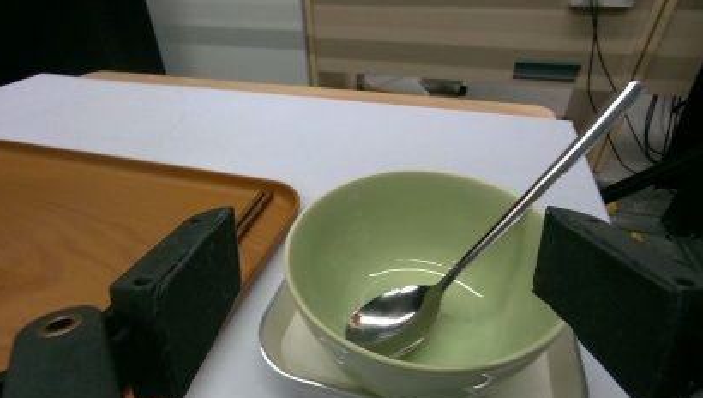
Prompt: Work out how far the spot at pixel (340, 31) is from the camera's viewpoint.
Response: Somewhere near 55.9 inches.

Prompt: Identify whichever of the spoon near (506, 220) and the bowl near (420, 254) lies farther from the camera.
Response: The bowl, it's more distant.

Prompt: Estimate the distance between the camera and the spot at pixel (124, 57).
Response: That's 55.4 inches.

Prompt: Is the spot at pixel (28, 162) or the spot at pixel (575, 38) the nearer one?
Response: The spot at pixel (28, 162), it seems.

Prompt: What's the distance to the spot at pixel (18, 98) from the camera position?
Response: It's 20.6 inches away.

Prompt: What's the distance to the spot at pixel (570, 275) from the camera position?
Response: Roughly 3.5 inches.

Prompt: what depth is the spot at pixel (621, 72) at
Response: 47.0 inches from the camera.

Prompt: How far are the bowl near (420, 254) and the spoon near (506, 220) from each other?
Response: Estimated: 2.2 inches.

